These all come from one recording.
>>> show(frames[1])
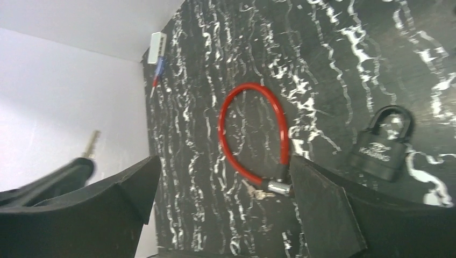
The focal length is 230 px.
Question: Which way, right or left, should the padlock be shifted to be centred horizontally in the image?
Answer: left

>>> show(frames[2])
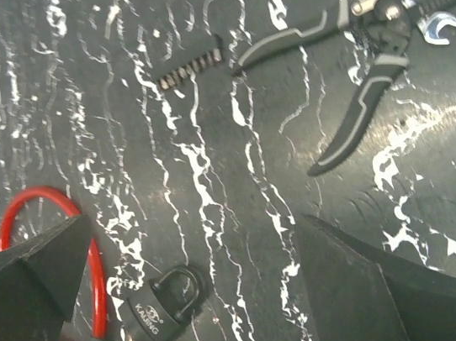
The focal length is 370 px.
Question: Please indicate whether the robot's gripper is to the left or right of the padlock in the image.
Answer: right

